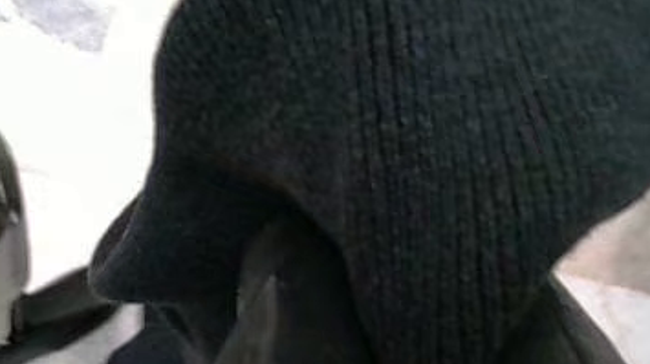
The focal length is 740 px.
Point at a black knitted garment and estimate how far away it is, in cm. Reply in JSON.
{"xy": [427, 68], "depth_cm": 6.0}
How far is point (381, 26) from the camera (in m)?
0.061
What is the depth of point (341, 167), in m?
0.062
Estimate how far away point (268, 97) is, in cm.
6.8
